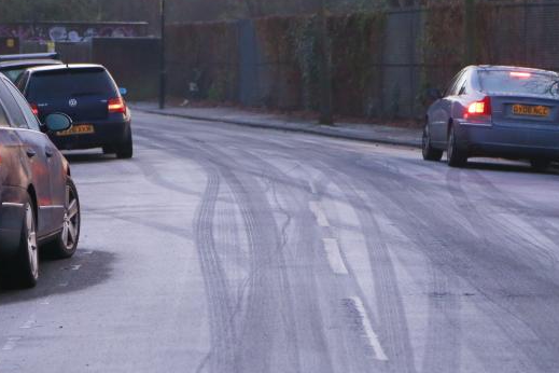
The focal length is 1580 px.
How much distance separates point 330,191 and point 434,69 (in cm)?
2062

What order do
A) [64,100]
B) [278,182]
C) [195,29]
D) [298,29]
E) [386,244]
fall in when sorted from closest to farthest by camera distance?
[386,244] → [278,182] → [64,100] → [298,29] → [195,29]

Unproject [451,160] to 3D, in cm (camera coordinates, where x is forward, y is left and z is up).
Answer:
(2389, -260, 40)

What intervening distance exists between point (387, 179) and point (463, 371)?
13273mm

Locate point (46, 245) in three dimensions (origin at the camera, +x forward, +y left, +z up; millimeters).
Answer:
(12864, 1889, -477)

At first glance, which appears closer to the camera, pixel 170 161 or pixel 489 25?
pixel 170 161

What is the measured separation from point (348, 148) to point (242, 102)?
992 inches

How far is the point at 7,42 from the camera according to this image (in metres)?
76.8

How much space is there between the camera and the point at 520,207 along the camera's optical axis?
1764 centimetres

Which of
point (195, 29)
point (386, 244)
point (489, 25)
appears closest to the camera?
point (386, 244)

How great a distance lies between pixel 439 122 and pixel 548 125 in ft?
7.44

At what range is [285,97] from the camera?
50.4 m

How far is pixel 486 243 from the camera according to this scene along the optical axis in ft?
46.1

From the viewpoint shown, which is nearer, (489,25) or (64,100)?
(64,100)

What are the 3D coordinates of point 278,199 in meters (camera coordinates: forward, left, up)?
(17.94, 0.01, -0.15)

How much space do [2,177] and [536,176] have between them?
1328 centimetres

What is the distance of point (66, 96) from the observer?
2570 cm

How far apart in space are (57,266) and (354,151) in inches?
666

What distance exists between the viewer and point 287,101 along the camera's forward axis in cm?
5035

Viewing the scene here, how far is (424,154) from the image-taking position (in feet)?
85.4

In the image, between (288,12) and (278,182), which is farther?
(288,12)

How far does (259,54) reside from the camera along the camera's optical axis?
174 ft

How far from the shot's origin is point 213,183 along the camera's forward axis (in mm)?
20515
